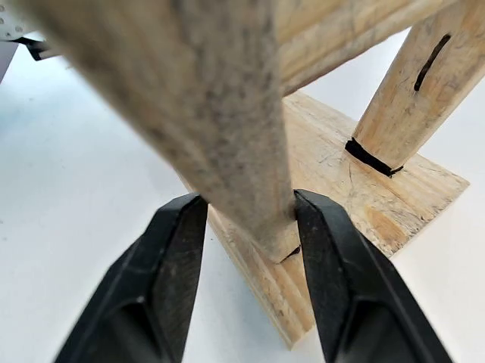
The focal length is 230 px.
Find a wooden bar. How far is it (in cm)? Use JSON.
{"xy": [438, 64], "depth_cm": 10.6}
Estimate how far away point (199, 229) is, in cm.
8.2
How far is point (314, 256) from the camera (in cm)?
7.3
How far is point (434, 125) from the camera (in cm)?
13.1
